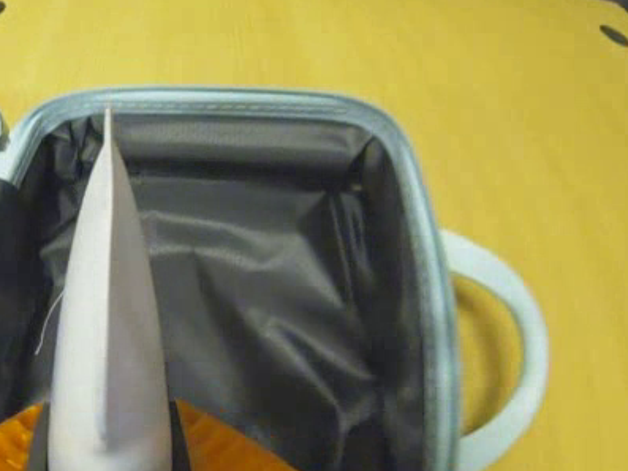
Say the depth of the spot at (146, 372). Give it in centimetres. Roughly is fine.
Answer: The spot at (146, 372) sits about 10 cm away.
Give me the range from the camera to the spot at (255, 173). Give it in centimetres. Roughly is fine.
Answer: 31 cm or so.
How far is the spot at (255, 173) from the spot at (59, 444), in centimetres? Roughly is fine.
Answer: Somewhere around 24 cm.
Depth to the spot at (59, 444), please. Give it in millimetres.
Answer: Maybe 87 mm.
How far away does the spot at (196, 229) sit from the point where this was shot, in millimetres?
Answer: The camera is 292 mm from the spot at (196, 229).
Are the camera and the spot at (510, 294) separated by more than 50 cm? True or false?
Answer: False.
